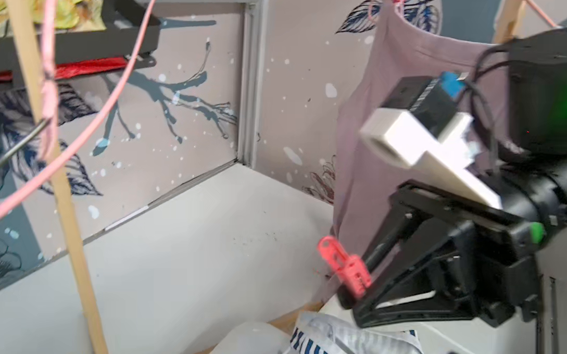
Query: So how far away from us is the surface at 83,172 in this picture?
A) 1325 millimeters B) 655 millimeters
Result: B
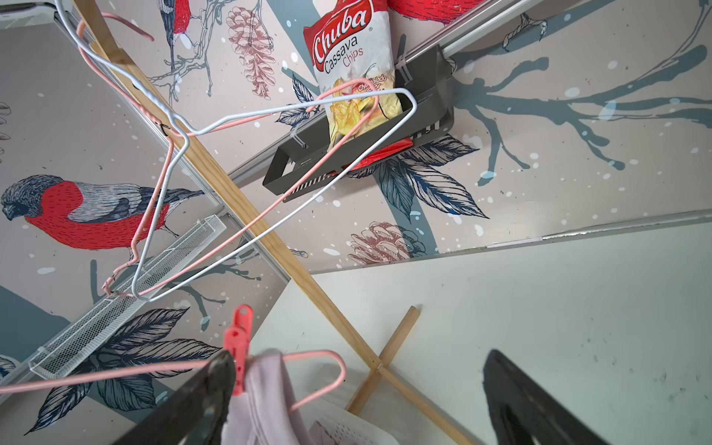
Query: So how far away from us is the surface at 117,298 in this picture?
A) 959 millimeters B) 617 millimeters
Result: B
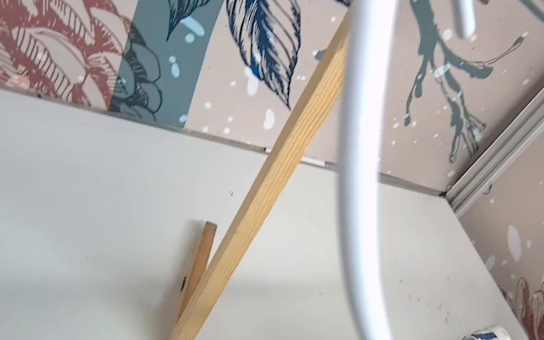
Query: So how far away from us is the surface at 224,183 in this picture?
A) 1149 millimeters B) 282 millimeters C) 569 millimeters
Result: C
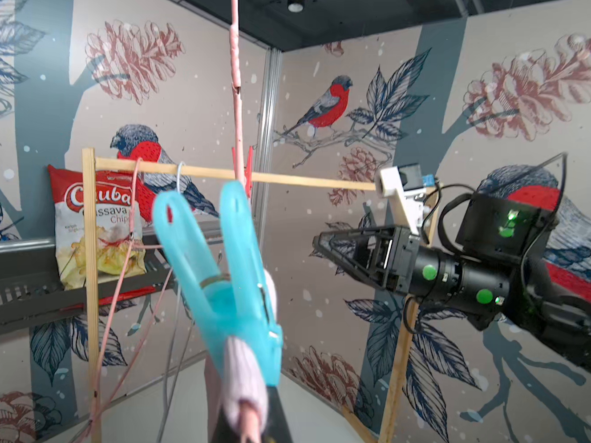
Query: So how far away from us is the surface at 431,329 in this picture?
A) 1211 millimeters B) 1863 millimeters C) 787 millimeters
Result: C
